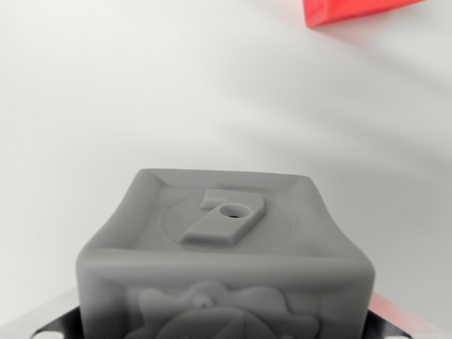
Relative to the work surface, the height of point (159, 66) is 0 centimetres.
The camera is 24 centimetres above the work surface.
